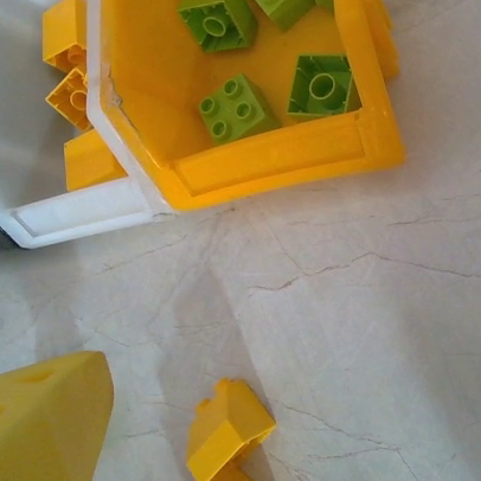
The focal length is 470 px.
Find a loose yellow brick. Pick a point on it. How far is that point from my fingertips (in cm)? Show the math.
Where the fingertips would meet: pixel (298, 373), depth ~ 9.3 cm
Loose yellow brick: pixel (228, 428), depth ~ 20.6 cm
Ahead = object depth - fingertip depth = 20.6 - 9.3 = 11.3 cm
Right of the fingertips ~ -2.9 cm
Down from the fingertips ~ 6.8 cm
Straight-line distance = sqrt(ahead**2 + right**2 + down**2) = sqrt(11.3**2 + (-2.9)**2 + 6.8**2) = 13.5 cm
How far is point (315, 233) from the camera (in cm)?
23.7
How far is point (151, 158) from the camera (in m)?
0.218
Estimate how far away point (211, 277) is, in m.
0.261
